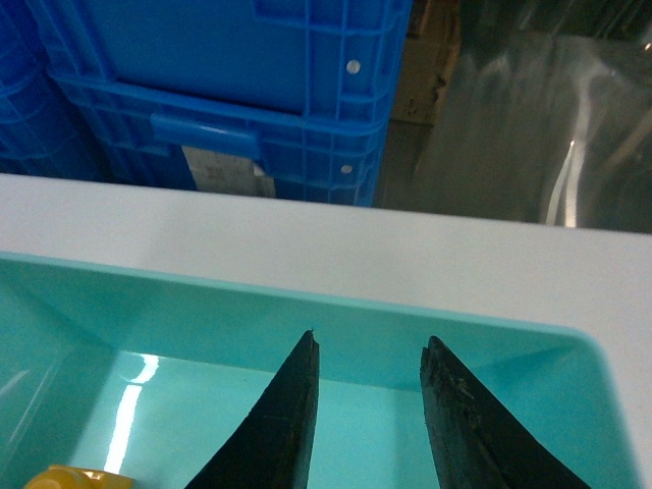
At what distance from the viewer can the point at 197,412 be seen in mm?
257

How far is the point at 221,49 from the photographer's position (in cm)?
32.1

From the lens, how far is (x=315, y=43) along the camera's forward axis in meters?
0.301

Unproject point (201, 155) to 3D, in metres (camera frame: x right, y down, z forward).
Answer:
(-0.134, -0.102, 0.420)

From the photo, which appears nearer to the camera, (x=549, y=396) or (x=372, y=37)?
(x=549, y=396)

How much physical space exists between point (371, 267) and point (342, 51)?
165 millimetres

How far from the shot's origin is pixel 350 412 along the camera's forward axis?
260mm

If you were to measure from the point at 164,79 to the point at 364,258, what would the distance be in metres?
0.235

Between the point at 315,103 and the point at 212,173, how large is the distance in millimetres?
155

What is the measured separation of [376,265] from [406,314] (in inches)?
5.70

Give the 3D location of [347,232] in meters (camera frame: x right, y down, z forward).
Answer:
(0.014, -0.019, 0.351)

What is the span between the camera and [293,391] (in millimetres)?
77

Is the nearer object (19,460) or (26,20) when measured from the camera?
(19,460)

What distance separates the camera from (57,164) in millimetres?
432

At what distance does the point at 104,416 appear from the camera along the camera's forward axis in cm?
25.4

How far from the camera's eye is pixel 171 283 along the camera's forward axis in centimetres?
19.7

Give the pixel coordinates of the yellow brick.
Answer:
(71,477)

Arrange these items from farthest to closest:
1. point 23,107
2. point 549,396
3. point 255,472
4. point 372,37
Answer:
point 23,107, point 372,37, point 549,396, point 255,472
